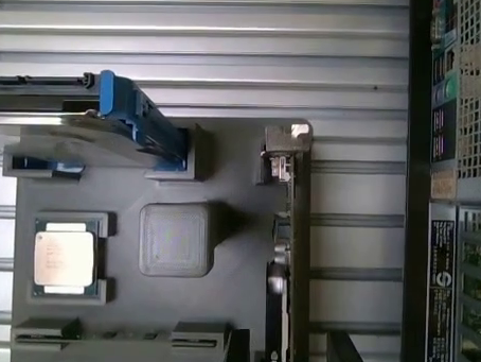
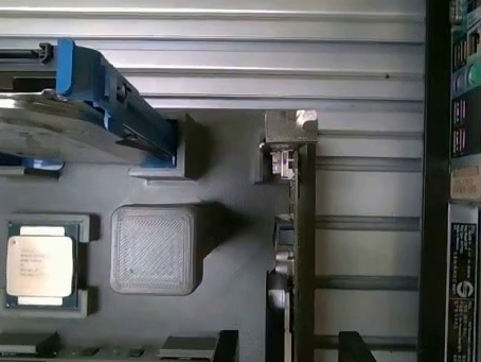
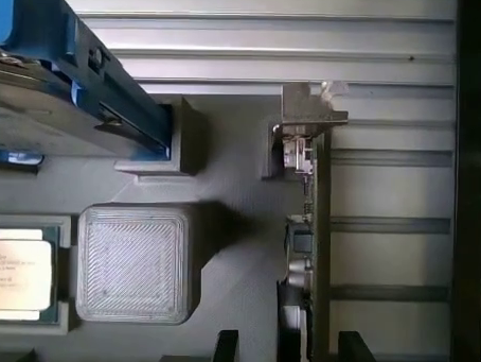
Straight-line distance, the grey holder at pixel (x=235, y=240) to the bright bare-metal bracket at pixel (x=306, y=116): 5.3 inches.
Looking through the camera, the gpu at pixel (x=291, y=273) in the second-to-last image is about 7.8 inches away.
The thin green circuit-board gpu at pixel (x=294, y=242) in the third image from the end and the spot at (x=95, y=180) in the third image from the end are 6.5 inches apart.
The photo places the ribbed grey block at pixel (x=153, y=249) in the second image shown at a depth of 5.3 inches.
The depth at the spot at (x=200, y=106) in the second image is 11.3 inches.
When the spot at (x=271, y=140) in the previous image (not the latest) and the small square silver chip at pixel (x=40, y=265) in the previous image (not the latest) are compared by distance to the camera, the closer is the spot at (x=271, y=140) in the previous image (not the latest).
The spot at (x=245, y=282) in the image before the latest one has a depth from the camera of 10.7 inches.
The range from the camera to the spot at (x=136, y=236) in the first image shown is 12.2 inches.
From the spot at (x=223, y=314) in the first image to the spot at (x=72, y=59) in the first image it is 8.9 inches.
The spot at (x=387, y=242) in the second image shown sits 10.8 inches from the camera.
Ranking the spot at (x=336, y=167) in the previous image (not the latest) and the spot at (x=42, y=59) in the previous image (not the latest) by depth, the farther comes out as the spot at (x=336, y=167) in the previous image (not the latest).
